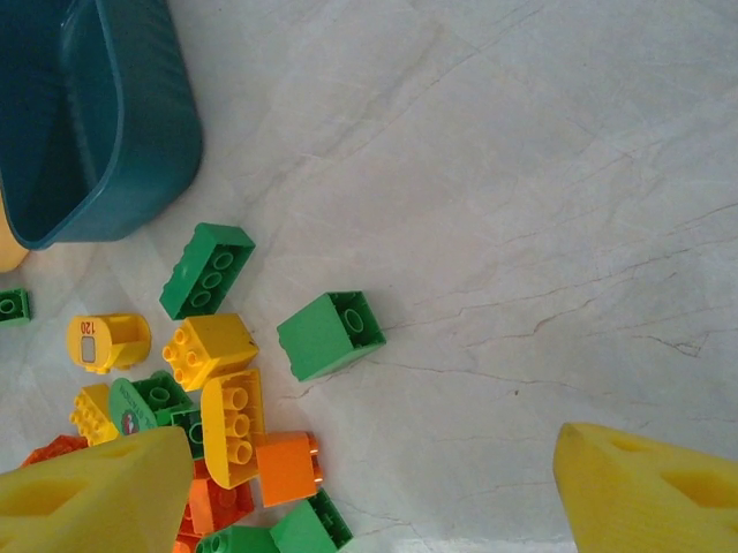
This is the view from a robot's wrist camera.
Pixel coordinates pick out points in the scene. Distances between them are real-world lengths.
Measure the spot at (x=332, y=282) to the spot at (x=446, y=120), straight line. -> 4.1 in
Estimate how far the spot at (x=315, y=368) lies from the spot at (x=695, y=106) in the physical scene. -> 7.5 in
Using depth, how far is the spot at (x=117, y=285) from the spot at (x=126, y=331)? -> 2.3 in
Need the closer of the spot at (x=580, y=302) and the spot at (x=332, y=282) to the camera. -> The spot at (x=580, y=302)
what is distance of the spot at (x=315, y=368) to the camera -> 8.7 in
